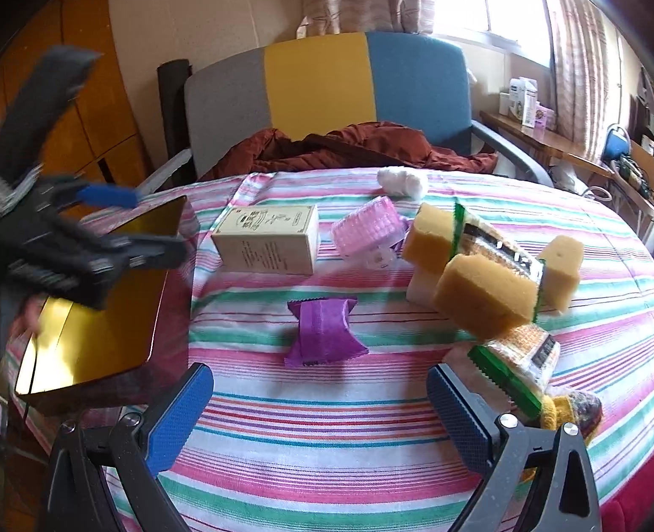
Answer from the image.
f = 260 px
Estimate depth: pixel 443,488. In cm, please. 10.4 centimeters from the camera.
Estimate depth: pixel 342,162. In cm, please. 51.8 centimeters from the camera.
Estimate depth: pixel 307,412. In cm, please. 15.6 centimeters from the camera.
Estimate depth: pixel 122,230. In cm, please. 31.5 centimeters from the camera.
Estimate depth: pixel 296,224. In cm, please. 23.3 centimeters from the camera.
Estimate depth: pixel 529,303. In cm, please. 13.4 centimeters from the camera.
